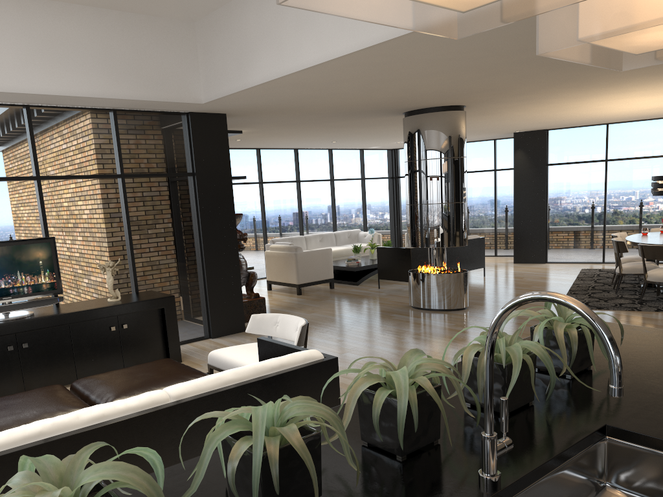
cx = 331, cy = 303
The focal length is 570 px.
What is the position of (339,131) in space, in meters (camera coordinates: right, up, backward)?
(0.14, 2.92, -9.73)

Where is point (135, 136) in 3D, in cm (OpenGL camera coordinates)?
(-219, 187, -640)

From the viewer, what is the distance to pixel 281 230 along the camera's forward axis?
12.6 m

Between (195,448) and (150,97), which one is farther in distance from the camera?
(150,97)

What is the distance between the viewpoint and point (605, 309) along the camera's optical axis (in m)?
7.47

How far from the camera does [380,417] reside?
1.36 metres

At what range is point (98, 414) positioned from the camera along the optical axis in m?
2.55

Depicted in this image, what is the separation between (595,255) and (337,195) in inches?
227

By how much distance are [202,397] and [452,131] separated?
5841mm

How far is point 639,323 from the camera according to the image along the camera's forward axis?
21.9 feet

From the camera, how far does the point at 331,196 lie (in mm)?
13370

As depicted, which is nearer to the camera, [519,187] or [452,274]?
[452,274]

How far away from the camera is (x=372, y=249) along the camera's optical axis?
11.7 meters

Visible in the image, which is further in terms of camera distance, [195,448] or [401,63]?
[401,63]

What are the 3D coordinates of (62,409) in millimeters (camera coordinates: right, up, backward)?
(-1685, -665, -3580)

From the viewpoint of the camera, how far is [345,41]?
437 centimetres

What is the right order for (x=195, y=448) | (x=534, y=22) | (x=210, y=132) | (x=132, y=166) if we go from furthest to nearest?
(x=210, y=132), (x=132, y=166), (x=534, y=22), (x=195, y=448)

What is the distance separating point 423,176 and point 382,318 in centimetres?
200

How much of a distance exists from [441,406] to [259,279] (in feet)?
36.3

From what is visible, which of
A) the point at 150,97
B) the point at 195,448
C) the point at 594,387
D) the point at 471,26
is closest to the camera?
the point at 471,26

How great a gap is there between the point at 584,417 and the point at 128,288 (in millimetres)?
5863

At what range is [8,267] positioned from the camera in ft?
17.4

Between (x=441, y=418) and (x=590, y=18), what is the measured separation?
113 cm
